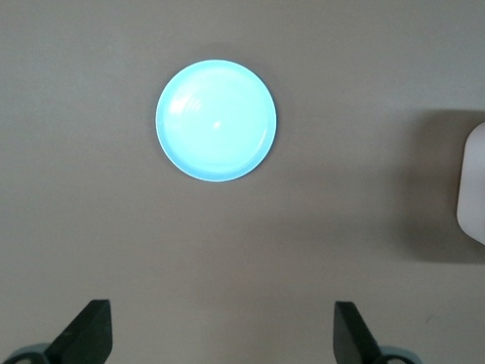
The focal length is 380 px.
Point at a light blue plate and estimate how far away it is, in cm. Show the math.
Position in the image: (216, 111)
Opposite edges: (216, 60), (216, 181)
Size in pixels = 181 - 60 = 121 px
Physical size ≈ 18.5 cm
Distance from the camera = focal length * physical size / size in pixels = 380 * 18.5 / 121 = 58.1 cm
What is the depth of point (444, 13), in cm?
59.1
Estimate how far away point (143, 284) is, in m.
0.630
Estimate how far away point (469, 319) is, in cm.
66.1
